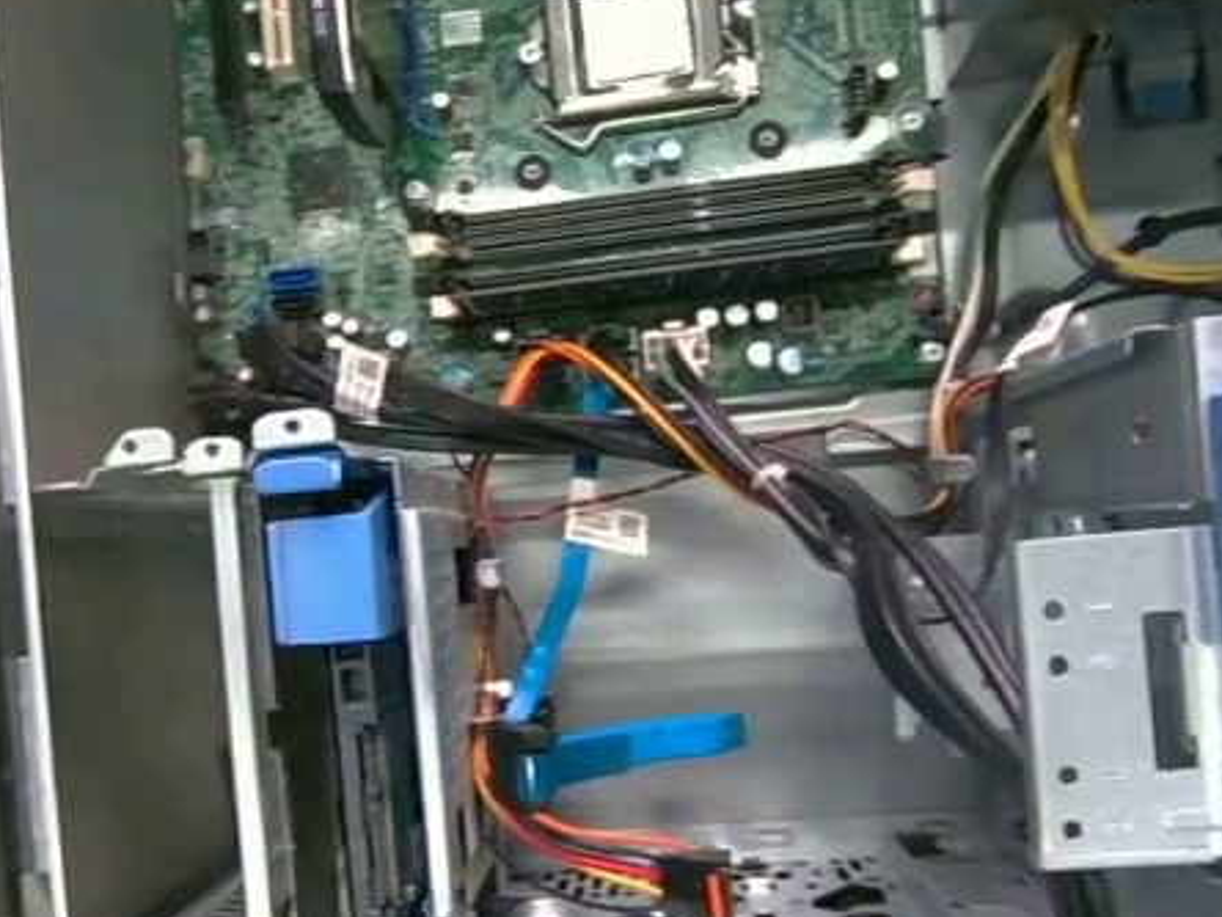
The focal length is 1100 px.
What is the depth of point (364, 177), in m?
0.37
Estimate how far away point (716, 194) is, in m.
0.34
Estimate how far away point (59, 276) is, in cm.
27.7
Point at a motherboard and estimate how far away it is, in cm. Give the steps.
Pixel: (502, 111)
Opposite edges: (185, 137), (934, 137)
Apparent size = 934 - 185 = 749 px
Actual size ~ 24.8 cm
Depth = focal length * actual size / apparent size = 1100 * 24.8 / 749 = 36.4 cm
